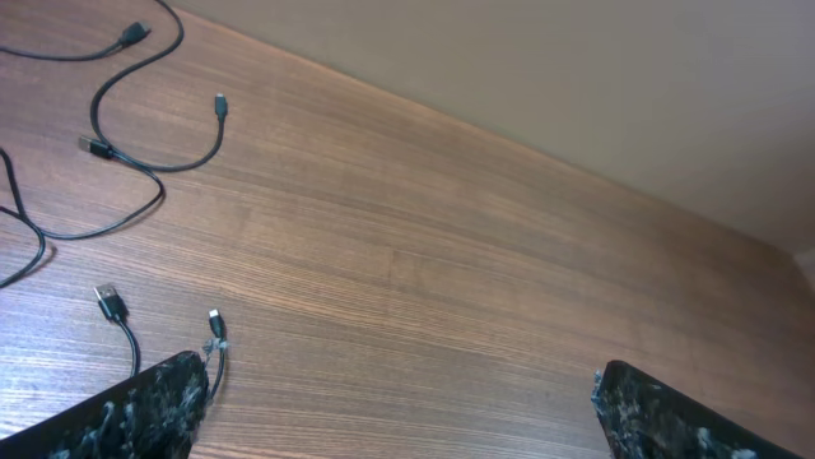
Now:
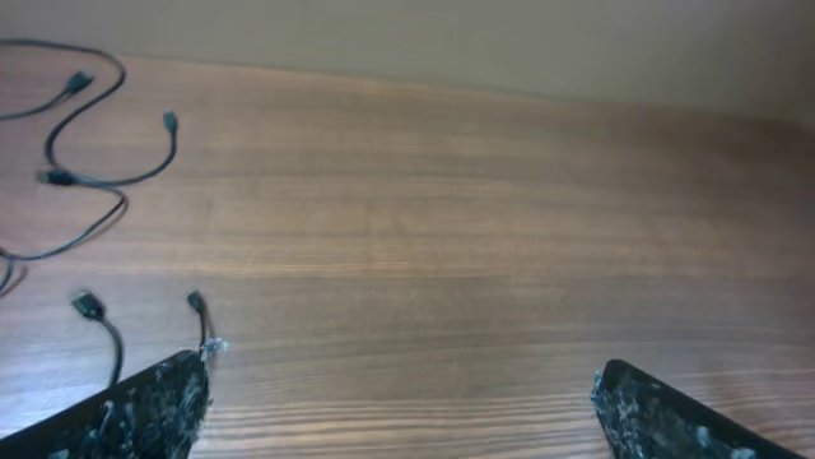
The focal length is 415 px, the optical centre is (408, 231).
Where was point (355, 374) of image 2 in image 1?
[351, 433]
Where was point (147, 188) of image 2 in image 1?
[186, 180]
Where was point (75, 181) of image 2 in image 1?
[116, 157]
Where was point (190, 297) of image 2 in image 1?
[212, 319]
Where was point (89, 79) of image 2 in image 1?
[146, 32]
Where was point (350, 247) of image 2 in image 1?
[370, 296]
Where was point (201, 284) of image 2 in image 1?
[224, 306]
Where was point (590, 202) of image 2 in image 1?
[592, 295]
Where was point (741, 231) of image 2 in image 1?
[712, 356]
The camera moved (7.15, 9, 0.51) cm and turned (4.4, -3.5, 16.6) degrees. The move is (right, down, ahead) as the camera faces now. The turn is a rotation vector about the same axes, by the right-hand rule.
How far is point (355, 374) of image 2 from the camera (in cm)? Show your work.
Same point in image 1: (351, 433)
Lens distortion: small
With the camera's turn undone = (351, 433) rotated by (-4.4, 3.5, -16.6) degrees = (441, 478)
Disparity in y = 478 - 374 = 104 px
Pixels from centre = 478 - 231 = 247 px
Depth = (focal length * move down - pixels from centre * move ahead) / disparity = (415 * 9 - 247 * 0.51) / 104 = (3735 - 125.97) / 104 = 3609.03 / 104 = 34.7 cm
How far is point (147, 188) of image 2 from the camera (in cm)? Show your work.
Same point in image 1: (186, 180)
Lens distortion: small
With the camera's turn undone = (186, 180) rotated by (-4.4, 3.5, -16.6) degrees = (217, 273)
Disparity in y = 273 - 188 = 85 px
Pixels from centre = 273 - 231 = 42 px
Depth = (focal length * move down - pixels from centre * move ahead) / disparity = (415 * 9 - 42 * 0.51) / 85 = (3735 - 21.42) / 85 = 3713.58 / 85 = 43.7 cm
